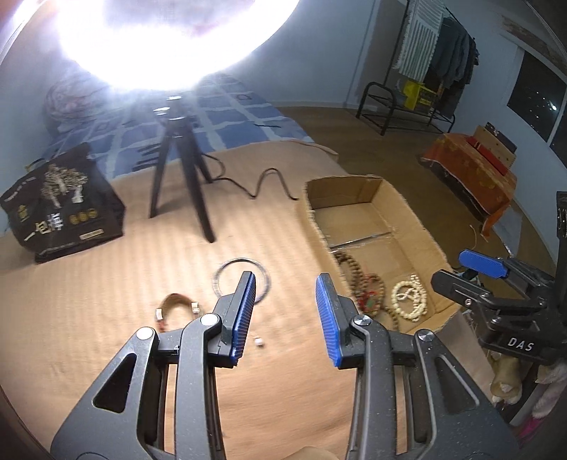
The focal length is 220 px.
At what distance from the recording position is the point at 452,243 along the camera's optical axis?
853mm

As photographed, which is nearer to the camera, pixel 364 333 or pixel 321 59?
pixel 364 333

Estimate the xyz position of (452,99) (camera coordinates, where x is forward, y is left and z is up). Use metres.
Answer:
(1.490, -1.766, 1.292)

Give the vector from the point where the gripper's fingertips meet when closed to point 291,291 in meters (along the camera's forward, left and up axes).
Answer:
(0.143, -0.009, -0.053)

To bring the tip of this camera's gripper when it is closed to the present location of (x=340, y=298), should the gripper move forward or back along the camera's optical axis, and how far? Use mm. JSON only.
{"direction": "back", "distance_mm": 34}

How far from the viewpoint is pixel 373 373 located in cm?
5.1

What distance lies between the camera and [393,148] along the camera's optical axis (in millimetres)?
1415

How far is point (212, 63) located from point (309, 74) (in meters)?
1.68

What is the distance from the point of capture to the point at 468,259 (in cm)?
16.3

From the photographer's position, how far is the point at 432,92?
1.47 m

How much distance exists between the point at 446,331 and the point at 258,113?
0.77m

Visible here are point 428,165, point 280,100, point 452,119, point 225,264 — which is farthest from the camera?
point 452,119

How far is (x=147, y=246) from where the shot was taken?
281 millimetres

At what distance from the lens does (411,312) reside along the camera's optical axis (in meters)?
0.26

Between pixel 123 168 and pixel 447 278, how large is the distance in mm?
603

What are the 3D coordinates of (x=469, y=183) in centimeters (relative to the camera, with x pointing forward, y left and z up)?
(105.4, -124.1, 26.4)

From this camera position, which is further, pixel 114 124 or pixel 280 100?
pixel 280 100

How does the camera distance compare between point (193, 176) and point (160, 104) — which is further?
point (160, 104)

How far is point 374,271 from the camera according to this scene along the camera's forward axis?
30.2 cm

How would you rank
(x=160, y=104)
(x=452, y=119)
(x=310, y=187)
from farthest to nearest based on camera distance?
(x=452, y=119), (x=160, y=104), (x=310, y=187)

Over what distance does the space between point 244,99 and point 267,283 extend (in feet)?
2.54

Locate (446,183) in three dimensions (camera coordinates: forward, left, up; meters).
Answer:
(1.227, -1.158, 0.286)

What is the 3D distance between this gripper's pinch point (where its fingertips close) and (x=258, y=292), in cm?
14.9

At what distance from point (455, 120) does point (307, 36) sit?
2172 mm

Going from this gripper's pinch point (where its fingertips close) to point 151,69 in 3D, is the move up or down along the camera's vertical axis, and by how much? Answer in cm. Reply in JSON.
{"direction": "up", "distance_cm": 18.9}

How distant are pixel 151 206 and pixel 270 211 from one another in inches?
7.90

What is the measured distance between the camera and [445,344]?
0.23m
